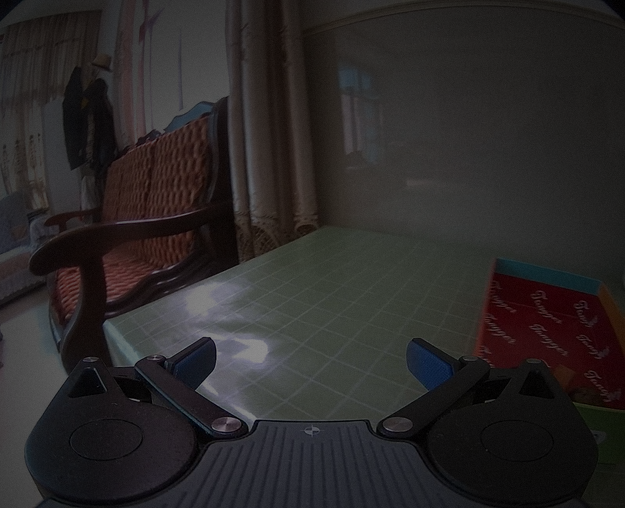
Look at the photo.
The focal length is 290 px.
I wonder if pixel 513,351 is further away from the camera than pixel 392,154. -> nope
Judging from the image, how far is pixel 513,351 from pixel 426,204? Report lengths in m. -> roughly 0.413 metres
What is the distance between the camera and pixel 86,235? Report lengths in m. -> roughly 0.478 metres
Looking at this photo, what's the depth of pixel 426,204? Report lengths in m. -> roughly 0.580 metres
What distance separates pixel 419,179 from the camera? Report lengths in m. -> roughly 0.572 metres
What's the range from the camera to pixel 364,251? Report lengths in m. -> roughly 0.525 metres
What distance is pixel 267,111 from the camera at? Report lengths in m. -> roughly 0.610 metres
